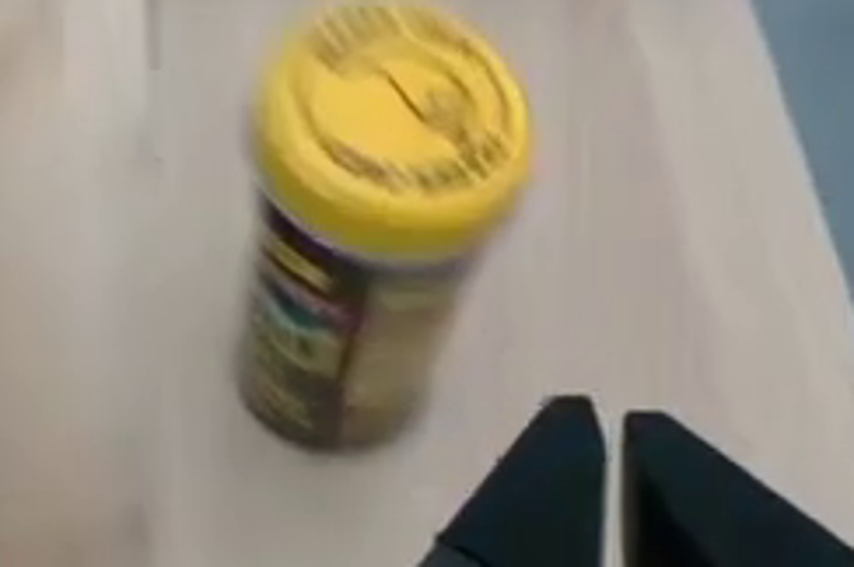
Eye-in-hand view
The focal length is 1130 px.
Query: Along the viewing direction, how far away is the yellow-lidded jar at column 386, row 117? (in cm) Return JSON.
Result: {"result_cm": 19.0}
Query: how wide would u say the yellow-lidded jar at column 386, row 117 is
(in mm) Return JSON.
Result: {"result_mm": 40}
